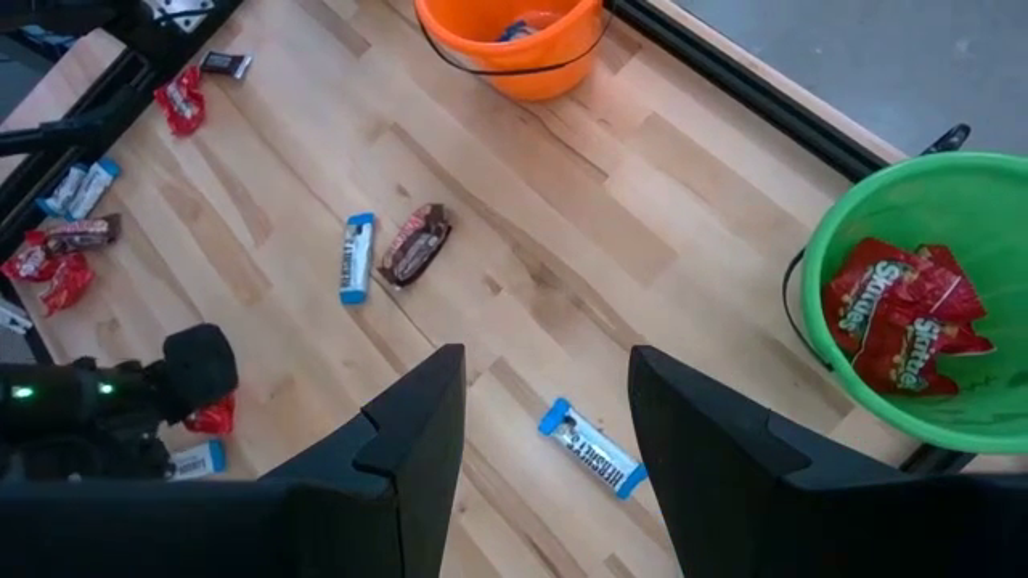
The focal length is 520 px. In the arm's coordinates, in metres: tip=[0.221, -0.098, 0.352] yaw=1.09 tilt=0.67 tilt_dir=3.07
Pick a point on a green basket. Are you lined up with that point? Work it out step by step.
Green basket: pixel (900, 305)
Spot straight below the gripper: (652, 406)
Gap right in the picture ≈ 0.176 m
Gap up in the picture ≈ 0.067 m
Picture right, in the arm's axes = (cos(yaw), sin(yaw)) = (cos(1.09), sin(1.09)) = (0.462, 0.887)
Picture up, in the arm's axes = (-sin(yaw), cos(yaw)) = (-0.887, 0.462)
Move = gap right × picture right + gap up × picture up = 0.176 × (0.462, 0.887) + 0.067 × (-0.887, 0.462) = (0.022, 0.187) m
New position = tip + move = (0.221, -0.098) + (0.022, 0.187) = (0.243, 0.089) m
Length of the move = √(0.022² + 0.187²) = 0.188 m
Lined up (within 0.02 m)? 0.188 ≥ 0.02, so no
